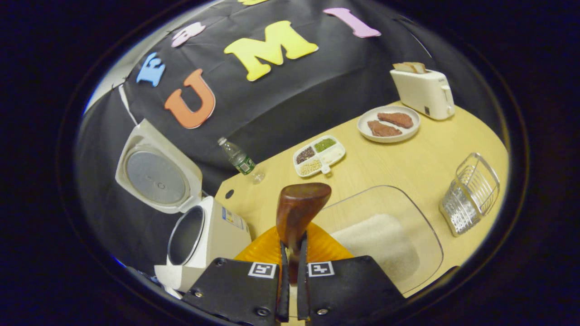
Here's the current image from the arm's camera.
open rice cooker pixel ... x=206, y=235
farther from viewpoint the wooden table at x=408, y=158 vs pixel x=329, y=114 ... pixel x=329, y=114
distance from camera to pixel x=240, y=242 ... 248 millimeters
